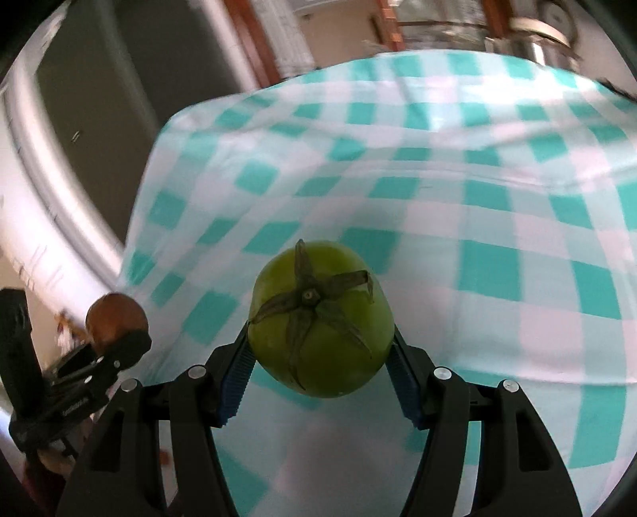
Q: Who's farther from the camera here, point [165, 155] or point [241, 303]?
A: Point [165, 155] is the more distant one.
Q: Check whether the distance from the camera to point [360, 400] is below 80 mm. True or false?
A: False.
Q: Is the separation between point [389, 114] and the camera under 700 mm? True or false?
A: True.
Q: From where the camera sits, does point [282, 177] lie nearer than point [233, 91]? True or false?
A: True.
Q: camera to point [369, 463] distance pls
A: Roughly 96 mm from the viewpoint.
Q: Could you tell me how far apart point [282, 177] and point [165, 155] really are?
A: About 208 mm apart.
